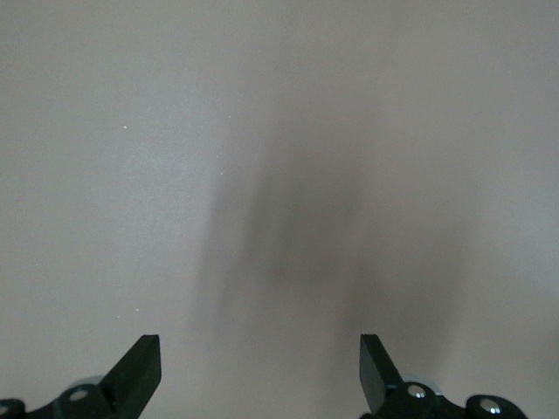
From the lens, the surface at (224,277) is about 316 millimetres away.
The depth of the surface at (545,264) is 362 millimetres.
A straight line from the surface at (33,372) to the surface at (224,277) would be 186 millimetres long.
